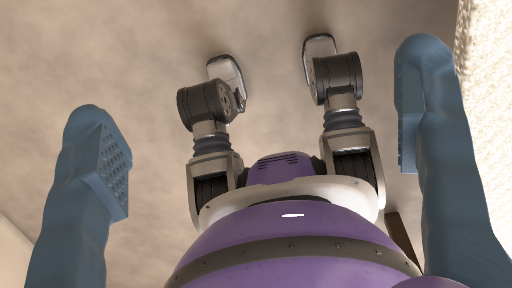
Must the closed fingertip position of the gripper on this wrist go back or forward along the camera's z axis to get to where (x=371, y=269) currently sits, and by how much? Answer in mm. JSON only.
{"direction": "forward", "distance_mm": 326}

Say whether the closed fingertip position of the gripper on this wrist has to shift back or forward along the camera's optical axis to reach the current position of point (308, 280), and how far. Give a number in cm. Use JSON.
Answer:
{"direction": "forward", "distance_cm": 30.5}

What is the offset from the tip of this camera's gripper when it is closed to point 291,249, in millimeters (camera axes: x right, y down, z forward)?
(48, 151, 332)

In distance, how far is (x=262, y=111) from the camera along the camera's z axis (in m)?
1.38

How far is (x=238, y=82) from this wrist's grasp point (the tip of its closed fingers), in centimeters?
111.4

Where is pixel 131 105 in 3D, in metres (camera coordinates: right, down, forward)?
(-0.468, -0.145, 1.367)

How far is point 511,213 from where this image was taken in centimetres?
66.2

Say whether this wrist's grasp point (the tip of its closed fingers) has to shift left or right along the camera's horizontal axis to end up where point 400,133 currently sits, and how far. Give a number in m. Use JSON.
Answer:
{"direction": "right", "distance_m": 0.042}

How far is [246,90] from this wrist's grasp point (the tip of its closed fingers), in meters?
1.21

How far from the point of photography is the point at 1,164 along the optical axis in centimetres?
155.2

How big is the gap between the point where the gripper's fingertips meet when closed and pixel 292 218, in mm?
410

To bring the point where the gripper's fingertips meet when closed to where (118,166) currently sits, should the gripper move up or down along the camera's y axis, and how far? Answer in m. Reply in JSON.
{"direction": "down", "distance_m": 0.023}

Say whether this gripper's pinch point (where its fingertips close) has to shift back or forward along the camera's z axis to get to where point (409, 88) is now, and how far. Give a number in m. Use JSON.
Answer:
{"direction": "back", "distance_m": 0.034}

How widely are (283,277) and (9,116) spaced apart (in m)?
1.39

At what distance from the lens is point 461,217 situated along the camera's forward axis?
6.8 cm

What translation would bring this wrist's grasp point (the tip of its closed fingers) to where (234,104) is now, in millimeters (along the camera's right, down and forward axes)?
(-60, -99, 918)

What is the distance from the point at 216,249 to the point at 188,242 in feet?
4.77

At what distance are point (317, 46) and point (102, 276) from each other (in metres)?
1.15

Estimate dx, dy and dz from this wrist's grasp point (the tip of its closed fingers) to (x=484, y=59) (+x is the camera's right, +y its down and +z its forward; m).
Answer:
(0.300, -0.095, 0.339)

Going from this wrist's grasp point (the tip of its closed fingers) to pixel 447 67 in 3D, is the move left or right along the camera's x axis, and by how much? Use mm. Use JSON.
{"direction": "right", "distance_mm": 57}
